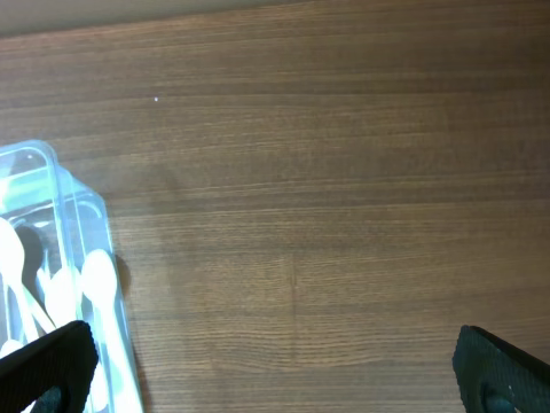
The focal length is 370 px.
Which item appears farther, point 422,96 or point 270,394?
point 422,96

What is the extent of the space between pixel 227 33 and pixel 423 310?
1.160ft

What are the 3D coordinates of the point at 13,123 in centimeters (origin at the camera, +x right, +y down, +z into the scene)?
(-28.5, -9.0, 40.0)

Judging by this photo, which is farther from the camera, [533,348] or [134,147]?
[134,147]

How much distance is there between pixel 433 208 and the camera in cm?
35.5

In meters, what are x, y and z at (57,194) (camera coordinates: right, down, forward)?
(-0.163, -0.009, 0.278)

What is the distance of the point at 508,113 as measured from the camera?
0.378m

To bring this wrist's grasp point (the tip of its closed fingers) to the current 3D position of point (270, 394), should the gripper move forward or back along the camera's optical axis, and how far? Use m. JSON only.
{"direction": "forward", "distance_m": 0.225}

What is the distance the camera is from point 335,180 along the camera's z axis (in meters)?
0.367

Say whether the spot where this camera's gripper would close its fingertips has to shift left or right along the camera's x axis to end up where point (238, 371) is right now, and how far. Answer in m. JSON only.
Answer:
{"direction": "left", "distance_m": 0.031}

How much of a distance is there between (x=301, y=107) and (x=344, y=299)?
199mm

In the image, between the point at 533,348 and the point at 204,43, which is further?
the point at 204,43

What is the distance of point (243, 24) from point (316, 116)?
0.467ft

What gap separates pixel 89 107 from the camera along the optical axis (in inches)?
15.77

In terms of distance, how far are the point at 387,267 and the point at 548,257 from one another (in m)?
0.147

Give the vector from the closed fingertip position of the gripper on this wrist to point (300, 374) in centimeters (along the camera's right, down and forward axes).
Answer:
(2.3, 11.1, 22.8)

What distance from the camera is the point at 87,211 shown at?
365mm

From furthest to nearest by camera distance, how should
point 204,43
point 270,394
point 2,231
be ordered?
point 204,43
point 2,231
point 270,394

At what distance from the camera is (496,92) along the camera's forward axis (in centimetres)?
38.4

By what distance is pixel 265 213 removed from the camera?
361mm

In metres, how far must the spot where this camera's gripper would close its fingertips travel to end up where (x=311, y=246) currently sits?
0.259

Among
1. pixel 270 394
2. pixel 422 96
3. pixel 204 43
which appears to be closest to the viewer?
pixel 270 394

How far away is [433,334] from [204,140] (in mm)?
285

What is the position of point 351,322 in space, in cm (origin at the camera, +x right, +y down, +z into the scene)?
(6.8, 10.4, 33.2)

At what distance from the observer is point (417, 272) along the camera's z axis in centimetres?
34.1

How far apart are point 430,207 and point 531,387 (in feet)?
1.009

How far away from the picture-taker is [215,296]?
1.125 ft
